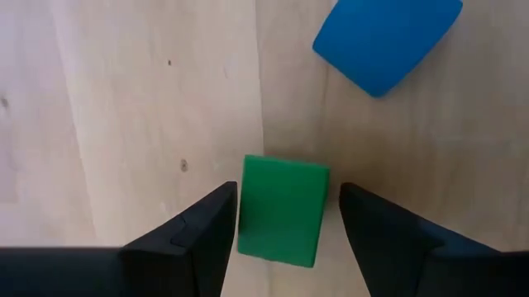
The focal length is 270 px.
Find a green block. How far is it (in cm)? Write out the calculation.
Pixel: (283, 192)
Opposite edges: (273, 260), (287, 161)
Size in the image = sqrt((287 - 273)^2 + (260 - 161)^2) = 100 px
Real size: about 3.6 cm
Distance from the camera = focal length * real size / size in the image = 270 * 3.6 / 100 = 9.7 cm
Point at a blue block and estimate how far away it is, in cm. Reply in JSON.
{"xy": [378, 34], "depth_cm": 7.7}
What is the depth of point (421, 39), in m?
0.073
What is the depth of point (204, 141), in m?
0.114
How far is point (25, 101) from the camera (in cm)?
12.9
